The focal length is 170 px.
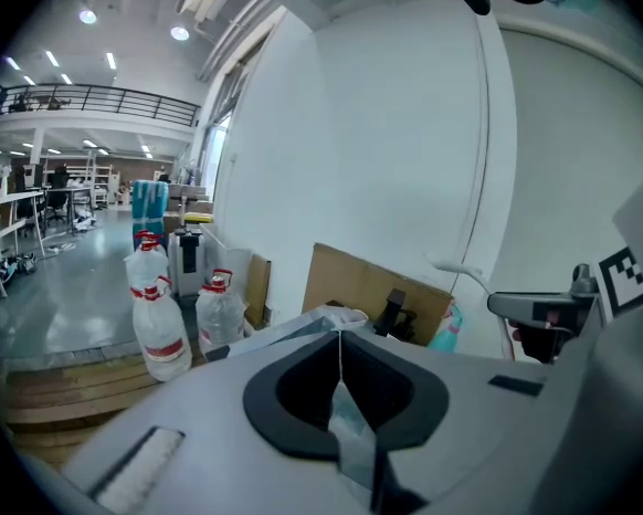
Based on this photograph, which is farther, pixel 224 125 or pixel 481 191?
pixel 224 125

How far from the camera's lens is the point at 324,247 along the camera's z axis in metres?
0.768

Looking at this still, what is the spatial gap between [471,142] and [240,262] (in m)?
1.397

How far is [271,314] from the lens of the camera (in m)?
1.143

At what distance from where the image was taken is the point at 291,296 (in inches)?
38.70

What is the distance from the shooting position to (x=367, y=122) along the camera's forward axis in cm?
58.6

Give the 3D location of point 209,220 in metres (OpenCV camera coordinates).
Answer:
(-1.387, -0.442, 1.844)

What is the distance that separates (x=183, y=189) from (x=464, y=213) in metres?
3.402

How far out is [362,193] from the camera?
2.093 feet

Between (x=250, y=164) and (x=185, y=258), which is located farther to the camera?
(x=250, y=164)

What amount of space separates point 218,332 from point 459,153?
4.341 feet

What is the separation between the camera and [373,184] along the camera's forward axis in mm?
604

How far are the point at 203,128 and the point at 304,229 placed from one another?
577.0cm

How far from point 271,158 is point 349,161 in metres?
0.666

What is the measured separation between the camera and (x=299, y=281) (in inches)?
36.12

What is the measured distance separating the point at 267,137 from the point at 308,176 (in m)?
0.641

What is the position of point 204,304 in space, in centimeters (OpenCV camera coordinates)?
(-61.4, 24.9, 78.0)

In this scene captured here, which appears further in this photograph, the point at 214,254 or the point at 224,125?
the point at 224,125

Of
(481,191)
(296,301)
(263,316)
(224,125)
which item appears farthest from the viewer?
(224,125)

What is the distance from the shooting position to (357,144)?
631 millimetres

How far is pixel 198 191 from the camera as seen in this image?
241.4 centimetres

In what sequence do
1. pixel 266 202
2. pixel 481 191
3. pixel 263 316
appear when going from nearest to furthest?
1. pixel 481 191
2. pixel 266 202
3. pixel 263 316

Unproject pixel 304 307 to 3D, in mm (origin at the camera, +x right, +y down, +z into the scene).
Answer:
(-93, 270, 879)
